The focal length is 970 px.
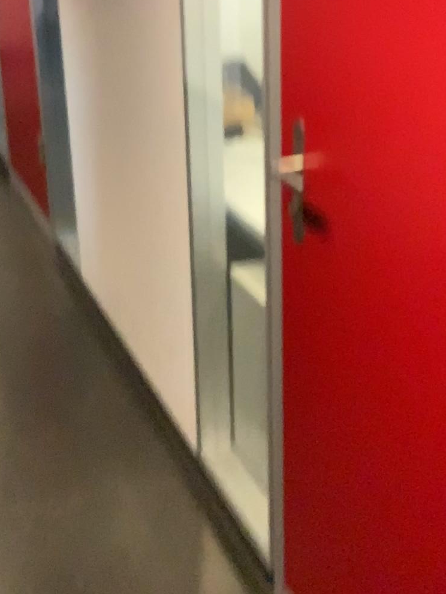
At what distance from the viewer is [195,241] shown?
7.71 feet

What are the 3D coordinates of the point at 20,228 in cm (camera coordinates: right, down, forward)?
(-86, -29, 413)

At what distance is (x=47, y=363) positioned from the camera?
122 inches

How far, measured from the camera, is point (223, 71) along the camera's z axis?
2205 mm

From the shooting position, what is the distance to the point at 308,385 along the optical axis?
1.87 metres

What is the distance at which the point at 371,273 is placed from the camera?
153 cm

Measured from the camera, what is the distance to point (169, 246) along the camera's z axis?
2.48m

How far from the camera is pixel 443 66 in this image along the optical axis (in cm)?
122

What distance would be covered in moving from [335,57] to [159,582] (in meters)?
1.28

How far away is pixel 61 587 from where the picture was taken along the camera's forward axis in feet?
7.28

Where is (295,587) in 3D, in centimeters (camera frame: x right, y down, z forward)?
(15, 60, 210)

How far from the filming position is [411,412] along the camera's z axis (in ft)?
4.95

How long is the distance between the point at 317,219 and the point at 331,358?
0.25m

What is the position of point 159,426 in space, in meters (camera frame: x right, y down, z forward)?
(-0.17, 0.36, 2.76)
